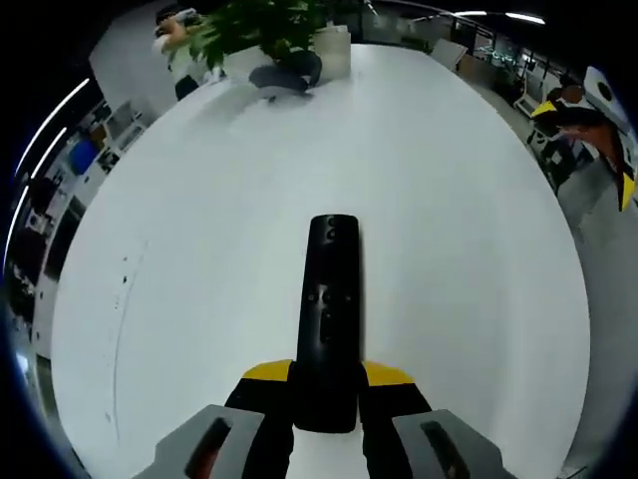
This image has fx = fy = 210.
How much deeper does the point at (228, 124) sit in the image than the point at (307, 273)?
161 millimeters
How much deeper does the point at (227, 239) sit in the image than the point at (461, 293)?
41 millimeters
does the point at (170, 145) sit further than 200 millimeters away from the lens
yes
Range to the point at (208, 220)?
197 millimeters
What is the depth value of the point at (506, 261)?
147 millimeters
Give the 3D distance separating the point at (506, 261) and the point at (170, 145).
586 millimeters
